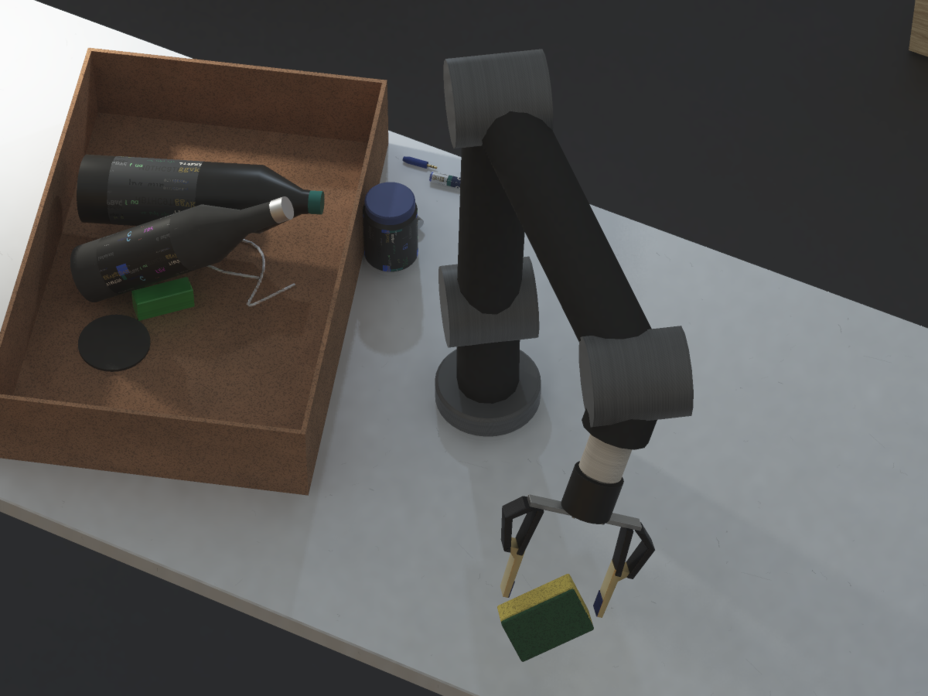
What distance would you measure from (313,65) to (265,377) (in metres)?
1.301

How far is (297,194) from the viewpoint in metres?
4.609

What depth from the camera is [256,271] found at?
4.673m

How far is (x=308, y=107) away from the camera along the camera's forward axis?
4784 mm

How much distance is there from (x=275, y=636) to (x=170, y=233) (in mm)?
760

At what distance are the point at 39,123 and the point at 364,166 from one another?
1.625 feet

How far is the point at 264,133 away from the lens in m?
4.830

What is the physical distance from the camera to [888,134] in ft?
18.586

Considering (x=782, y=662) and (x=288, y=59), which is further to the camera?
(x=288, y=59)

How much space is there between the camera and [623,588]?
4349 mm

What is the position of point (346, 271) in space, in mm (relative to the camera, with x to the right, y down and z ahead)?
(-148, -96, 4547)

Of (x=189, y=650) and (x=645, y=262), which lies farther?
(x=189, y=650)

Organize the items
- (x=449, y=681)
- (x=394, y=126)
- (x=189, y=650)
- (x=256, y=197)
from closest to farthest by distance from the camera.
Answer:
(x=449, y=681) → (x=256, y=197) → (x=189, y=650) → (x=394, y=126)

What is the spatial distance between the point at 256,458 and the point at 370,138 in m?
0.501

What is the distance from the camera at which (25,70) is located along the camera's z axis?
4909 mm

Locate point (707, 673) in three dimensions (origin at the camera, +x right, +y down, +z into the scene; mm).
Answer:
(287, 385, 4270)

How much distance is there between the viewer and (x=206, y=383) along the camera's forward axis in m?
4.552
